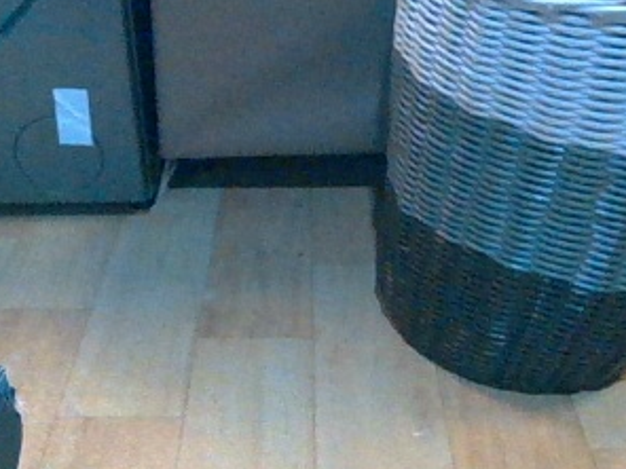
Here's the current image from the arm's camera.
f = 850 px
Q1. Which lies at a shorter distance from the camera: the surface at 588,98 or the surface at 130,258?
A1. the surface at 588,98

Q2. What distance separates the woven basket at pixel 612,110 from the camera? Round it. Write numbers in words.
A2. twenty-six inches

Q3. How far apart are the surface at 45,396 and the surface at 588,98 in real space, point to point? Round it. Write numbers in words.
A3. twenty-three inches

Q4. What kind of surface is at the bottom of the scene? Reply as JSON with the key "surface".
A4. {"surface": "wood-look plank floor"}

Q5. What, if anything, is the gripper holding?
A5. Nothing visible

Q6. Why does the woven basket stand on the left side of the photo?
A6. The woven basket is actually on the right side of the photo, not the left.

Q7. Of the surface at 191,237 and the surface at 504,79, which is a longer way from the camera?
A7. the surface at 191,237

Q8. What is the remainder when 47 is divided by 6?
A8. The remainder is 5, since 6 times 7 is 42.

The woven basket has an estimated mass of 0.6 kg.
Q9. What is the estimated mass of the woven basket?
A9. The woven basket's estimated mass is 0.6 kg.

